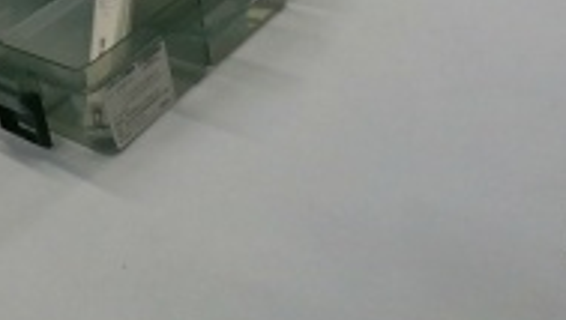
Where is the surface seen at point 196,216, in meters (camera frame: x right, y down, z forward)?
(-0.029, 0.019, 0.212)

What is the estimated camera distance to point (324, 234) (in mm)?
201

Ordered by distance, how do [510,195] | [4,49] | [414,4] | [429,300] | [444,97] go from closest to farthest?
1. [429,300]
2. [510,195]
3. [4,49]
4. [444,97]
5. [414,4]

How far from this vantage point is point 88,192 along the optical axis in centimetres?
22.4

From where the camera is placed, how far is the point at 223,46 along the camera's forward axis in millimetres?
277

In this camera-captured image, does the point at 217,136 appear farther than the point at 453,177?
Yes

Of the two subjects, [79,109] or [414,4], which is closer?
[79,109]

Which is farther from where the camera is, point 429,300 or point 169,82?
point 169,82

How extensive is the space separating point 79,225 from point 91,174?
0.03 meters

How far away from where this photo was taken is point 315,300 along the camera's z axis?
0.606 ft

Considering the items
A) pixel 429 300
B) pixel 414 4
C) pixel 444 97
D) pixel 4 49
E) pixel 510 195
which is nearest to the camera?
pixel 429 300

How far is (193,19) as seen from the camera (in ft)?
0.82

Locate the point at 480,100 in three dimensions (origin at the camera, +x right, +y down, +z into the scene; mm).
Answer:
(70, -22, 244)

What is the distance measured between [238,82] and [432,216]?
106mm

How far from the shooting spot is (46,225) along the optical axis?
214mm

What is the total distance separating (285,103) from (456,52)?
7.2cm

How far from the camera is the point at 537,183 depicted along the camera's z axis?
210 mm

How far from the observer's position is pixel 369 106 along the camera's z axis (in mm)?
248

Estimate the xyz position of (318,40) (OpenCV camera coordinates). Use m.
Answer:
(0.015, -0.052, 0.286)

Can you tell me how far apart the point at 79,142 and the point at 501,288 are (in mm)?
154

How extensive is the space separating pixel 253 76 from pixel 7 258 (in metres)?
0.12

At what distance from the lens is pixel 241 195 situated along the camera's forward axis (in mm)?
216

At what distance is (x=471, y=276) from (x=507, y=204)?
0.03 meters
